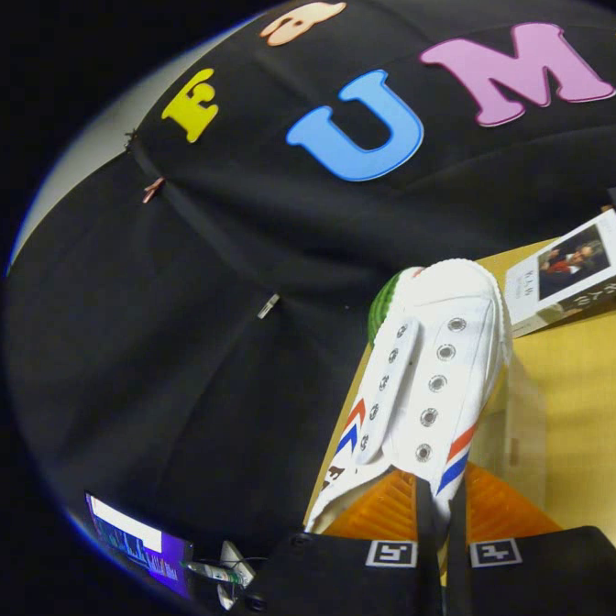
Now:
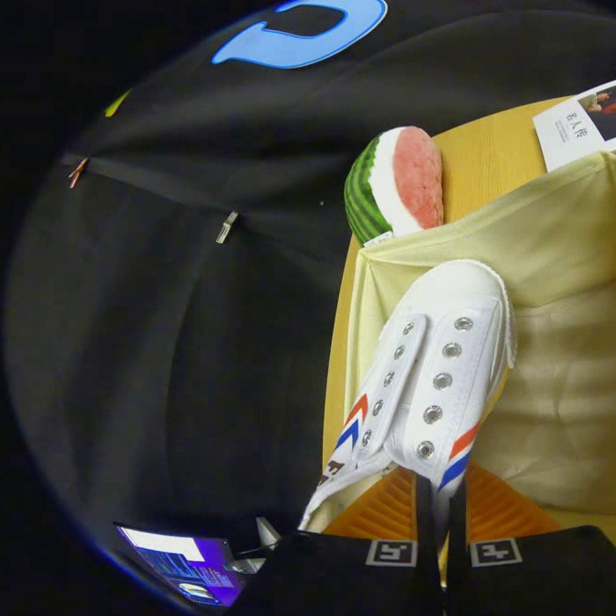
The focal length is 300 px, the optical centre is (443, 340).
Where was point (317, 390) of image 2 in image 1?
[311, 459]
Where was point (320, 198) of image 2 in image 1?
[346, 303]
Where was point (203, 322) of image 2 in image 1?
[231, 379]
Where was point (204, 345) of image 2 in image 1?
[227, 397]
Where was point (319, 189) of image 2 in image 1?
[347, 296]
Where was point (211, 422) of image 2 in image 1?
[215, 459]
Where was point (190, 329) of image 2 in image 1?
[218, 381]
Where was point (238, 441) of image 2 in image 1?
[233, 482]
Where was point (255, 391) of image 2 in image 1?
[259, 447]
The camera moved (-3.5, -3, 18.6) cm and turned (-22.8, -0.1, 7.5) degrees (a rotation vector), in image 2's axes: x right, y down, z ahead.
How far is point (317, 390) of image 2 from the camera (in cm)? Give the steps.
In image 1: (311, 459)
Lens distortion: too large to triangulate
Estimated depth ≈ 87.2 cm
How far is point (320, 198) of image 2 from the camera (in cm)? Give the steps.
In image 1: (346, 303)
Lens distortion: too large to triangulate
Estimated depth ≈ 70.8 cm
